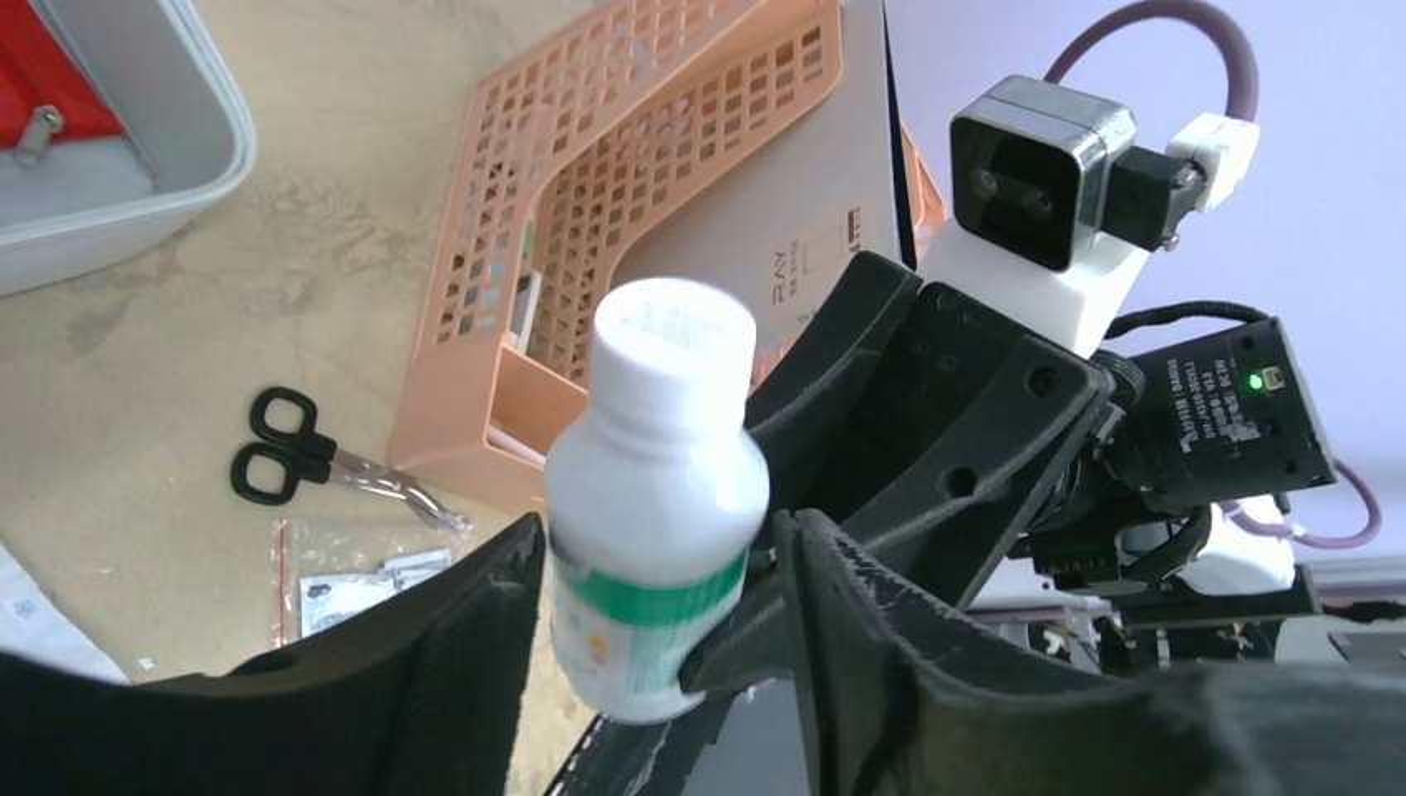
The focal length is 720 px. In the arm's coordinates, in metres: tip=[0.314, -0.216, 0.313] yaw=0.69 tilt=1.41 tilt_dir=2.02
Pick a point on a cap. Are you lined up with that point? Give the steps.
Cap: at (675, 330)
Going straight down, the gripper lands at: (676, 525)
Error right in the image ≈ -0.033 m
Error up in the image ≈ 0.022 m
Image right, in the arm's axes = (cos(yaw), sin(yaw)) = (cos(0.69), sin(0.69)) = (0.771, 0.637)
Image up, in the arm's axes = (-sin(yaw), cos(yaw)) = (-0.637, 0.771)
Move = error right · image right + error up · image up = -0.033 · (0.771, 0.637) + 0.022 · (-0.637, 0.771) = (-0.039, -0.004) m
New position = tip + move = (0.314, -0.216) + (-0.039, -0.004) = (0.275, -0.220) m
Length of the move = √((-0.039)² + (-0.004)²) = 0.039 m
Lined up (within 0.02 m)? 0.039 ≥ 0.02, so no
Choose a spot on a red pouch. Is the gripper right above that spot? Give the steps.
Red pouch: at (42, 78)
Going straight down, the gripper lands at: (676, 525)
Error right in the image ≈ -0.102 m
Error up in the image ≈ 0.211 m
Image right, in the arm's axes = (cos(yaw), sin(yaw)) = (cos(0.69), sin(0.69)) = (0.771, 0.637)
Image up, in the arm's axes = (-sin(yaw), cos(yaw)) = (-0.637, 0.771)
Move = error right · image right + error up · image up = -0.102 · (0.771, 0.637) + 0.211 · (-0.637, 0.771) = (-0.213, 0.098) m
New position = tip + move = (0.314, -0.216) + (-0.213, 0.098) = (0.101, -0.118) m
Length of the move = √((-0.213)² + 0.098²) = 0.234 m
Lined up (within 0.02 m)? 0.234 ≥ 0.02, so no
